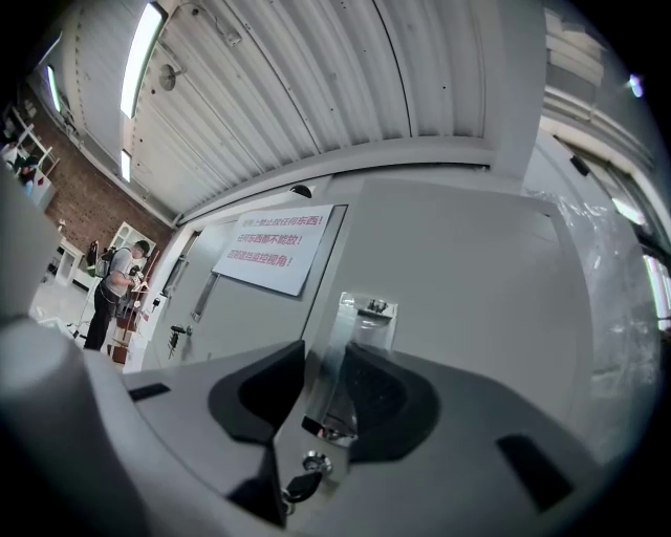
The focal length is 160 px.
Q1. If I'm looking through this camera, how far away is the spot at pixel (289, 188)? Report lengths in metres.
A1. 1.316 m

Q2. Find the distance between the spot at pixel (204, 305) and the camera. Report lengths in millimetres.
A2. 242 mm

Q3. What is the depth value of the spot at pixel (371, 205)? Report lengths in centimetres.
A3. 20.5 cm

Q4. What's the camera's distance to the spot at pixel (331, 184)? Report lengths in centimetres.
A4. 112.7 cm

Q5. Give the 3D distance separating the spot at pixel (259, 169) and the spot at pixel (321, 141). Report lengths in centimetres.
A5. 78.6 cm

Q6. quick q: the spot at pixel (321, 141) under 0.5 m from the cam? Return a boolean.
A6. false

